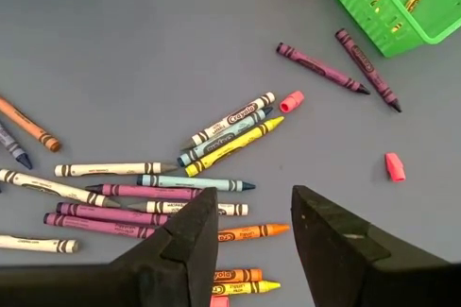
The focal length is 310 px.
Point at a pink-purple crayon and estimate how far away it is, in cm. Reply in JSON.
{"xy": [343, 37], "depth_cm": 27.4}
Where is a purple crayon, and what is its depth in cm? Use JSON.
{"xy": [288, 51], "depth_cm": 26.4}
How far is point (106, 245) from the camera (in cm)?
22.8
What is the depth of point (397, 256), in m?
0.060
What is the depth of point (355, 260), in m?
0.062
